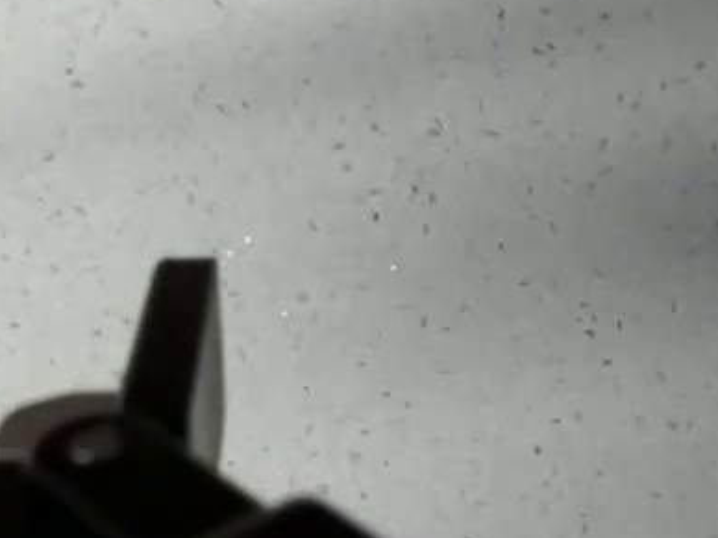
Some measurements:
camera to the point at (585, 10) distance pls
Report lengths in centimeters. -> 34.5
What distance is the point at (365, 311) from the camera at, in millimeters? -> 386
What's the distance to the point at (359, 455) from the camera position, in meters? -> 0.404
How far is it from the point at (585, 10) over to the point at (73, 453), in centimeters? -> 26.0
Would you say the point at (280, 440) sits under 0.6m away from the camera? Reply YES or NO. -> YES
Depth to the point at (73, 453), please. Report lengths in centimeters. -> 11.3
